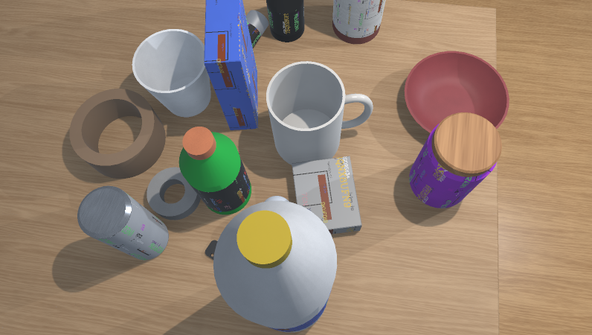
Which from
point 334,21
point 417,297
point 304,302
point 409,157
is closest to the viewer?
point 304,302

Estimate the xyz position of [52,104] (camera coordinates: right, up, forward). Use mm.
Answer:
(-340, 88, 649)

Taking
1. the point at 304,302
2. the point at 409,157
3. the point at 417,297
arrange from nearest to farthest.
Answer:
the point at 304,302 → the point at 417,297 → the point at 409,157

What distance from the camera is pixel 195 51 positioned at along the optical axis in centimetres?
59.8

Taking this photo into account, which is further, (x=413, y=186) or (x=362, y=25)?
(x=362, y=25)

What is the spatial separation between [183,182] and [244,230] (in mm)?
342

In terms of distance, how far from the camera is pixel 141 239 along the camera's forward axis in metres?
0.497

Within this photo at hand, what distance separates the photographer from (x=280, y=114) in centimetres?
59.9

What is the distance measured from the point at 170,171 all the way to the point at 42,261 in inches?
7.48

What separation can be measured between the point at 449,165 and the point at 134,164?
373mm

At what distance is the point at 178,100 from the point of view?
0.573 m

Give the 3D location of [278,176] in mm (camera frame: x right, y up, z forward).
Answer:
(-22, -12, 599)

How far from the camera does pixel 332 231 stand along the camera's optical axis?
0.554 metres

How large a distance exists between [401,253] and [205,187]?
9.73 inches

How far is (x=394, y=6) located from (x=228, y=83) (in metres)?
0.316

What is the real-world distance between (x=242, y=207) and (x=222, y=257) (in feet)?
0.878

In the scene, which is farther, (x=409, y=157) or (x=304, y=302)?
(x=409, y=157)

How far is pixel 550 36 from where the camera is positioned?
136.9cm

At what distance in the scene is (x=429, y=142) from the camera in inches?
19.37

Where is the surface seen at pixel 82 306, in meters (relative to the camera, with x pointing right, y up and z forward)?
(-0.252, -0.164, 0.551)

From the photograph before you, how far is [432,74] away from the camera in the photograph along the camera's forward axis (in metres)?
0.631

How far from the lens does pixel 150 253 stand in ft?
1.782
